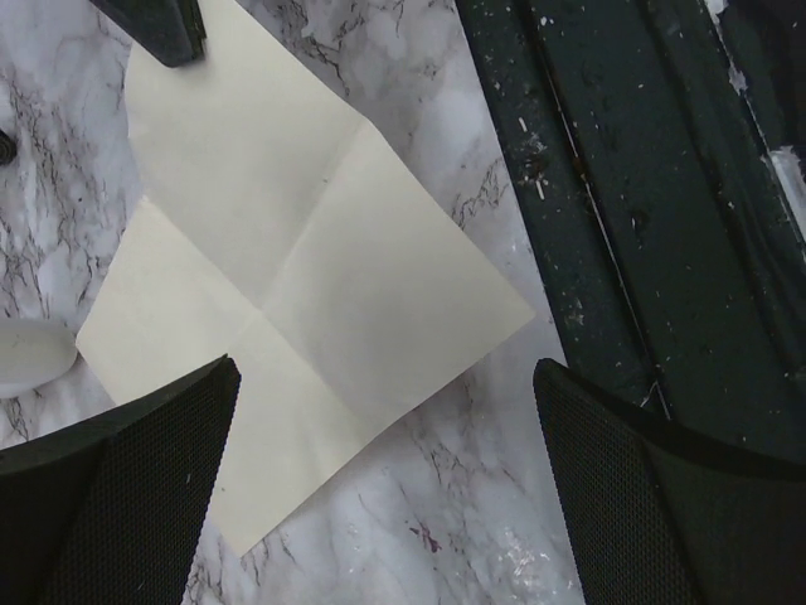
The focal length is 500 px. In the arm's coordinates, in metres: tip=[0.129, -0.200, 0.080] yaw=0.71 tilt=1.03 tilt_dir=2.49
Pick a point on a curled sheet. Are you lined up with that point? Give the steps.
Curled sheet: at (286, 248)
Spot straight below the gripper: (443, 370)
Offset right in the picture ≈ -0.036 m
Offset up in the picture ≈ 0.041 m
Picture right, in the arm's axes = (cos(yaw), sin(yaw)) = (cos(0.71), sin(0.71)) = (0.758, 0.652)
Picture up, in the arm's axes = (-sin(yaw), cos(yaw)) = (-0.652, 0.758)
Move = offset right × picture right + offset up × picture up = -0.036 × (0.758, 0.652) + 0.041 × (-0.652, 0.758) = (-0.054, 0.008) m
Goal = tip + move = (0.129, -0.200) + (-0.054, 0.008) = (0.075, -0.192) m
Distance to move = √((-0.054)² + 0.008²) = 0.055 m
Lined up (within 0.02 m)? 0.055 ≥ 0.02, so no
